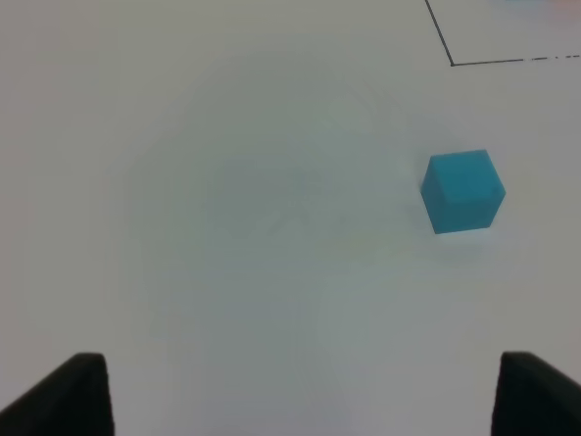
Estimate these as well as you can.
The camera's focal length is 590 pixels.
What depth would a depth sensor at the camera report for point (103, 417)? 0.116 m.
What depth would a depth sensor at the camera report for point (395, 51)? 0.537 m.
What depth would a depth sensor at the camera report for point (66, 257)? 0.405 m.
What depth would a depth sensor at the camera report for point (308, 323)? 0.379 m.
What depth would a depth sensor at the camera report for point (234, 382)? 0.355 m.
